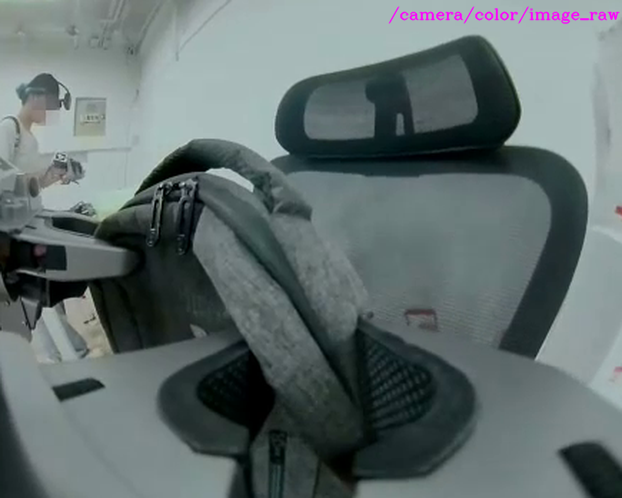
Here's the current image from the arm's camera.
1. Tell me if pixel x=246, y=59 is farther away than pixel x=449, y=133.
Yes
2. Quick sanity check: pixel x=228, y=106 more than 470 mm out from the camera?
Yes
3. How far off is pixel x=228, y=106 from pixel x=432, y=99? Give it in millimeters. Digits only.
1151
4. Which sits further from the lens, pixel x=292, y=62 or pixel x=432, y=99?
pixel x=292, y=62
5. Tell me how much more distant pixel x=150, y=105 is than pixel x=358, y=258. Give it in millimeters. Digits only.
1459
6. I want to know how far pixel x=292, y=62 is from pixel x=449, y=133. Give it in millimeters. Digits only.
821
